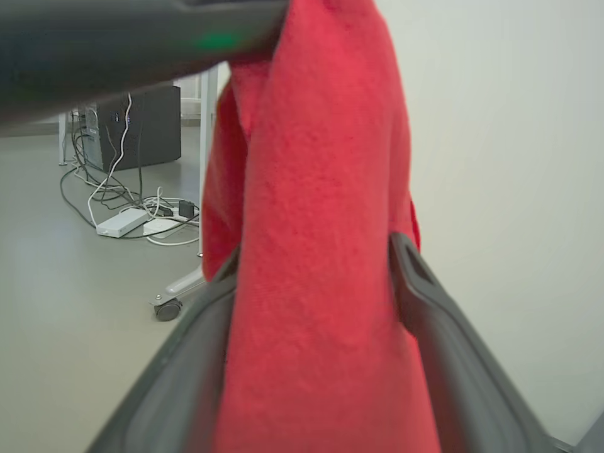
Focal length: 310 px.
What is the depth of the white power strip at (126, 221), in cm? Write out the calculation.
Real size ≈ 19.1 cm
Edge pixels: (100, 235), (146, 211)
Size in the image = √((146 − 100)² + (235 − 211)²) = 52 px
Distance from the camera = focal length × real size ÷ size in the image = 310 × 19.1 ÷ 52 = 113.9 cm
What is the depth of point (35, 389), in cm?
58.3
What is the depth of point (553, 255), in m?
0.50
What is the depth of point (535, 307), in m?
0.54
